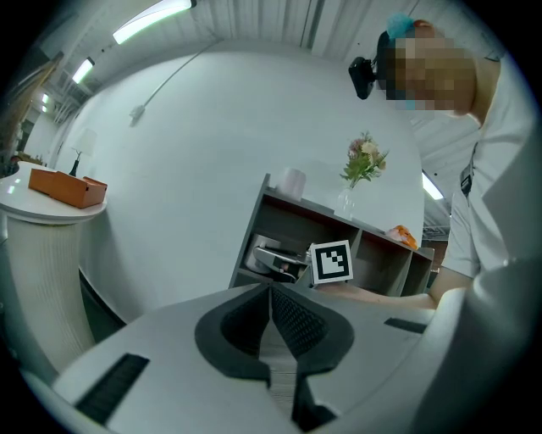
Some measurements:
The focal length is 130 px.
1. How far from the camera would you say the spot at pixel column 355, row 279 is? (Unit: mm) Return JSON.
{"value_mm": 446}
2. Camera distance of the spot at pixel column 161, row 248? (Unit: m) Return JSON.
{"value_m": 0.441}
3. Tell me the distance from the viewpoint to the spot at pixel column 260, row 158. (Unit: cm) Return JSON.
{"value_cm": 49.8}
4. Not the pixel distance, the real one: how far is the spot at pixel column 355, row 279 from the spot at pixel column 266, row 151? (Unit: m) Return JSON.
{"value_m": 0.654}
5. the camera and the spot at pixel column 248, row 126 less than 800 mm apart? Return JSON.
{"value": true}
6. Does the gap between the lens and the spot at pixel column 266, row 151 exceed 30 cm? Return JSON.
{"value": true}
